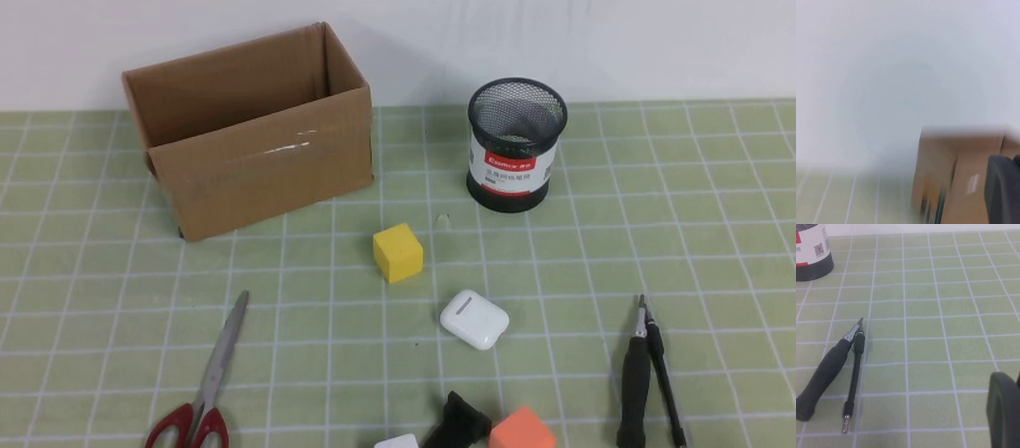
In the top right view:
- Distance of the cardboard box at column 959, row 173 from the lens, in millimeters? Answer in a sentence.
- The cardboard box at column 959, row 173 lies at roughly 405 millimetres from the camera.
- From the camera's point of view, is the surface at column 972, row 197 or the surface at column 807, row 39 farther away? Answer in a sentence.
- Between the surface at column 972, row 197 and the surface at column 807, row 39, the one that lies farther from the camera is the surface at column 807, row 39.
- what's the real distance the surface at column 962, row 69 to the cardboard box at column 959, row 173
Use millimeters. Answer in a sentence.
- The segment joining the surface at column 962, row 69 and the cardboard box at column 959, row 173 has a length of 228 millimetres.
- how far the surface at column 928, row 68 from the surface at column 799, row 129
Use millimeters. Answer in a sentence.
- Measured point to point, the surface at column 928, row 68 and the surface at column 799, row 129 are 279 millimetres apart.
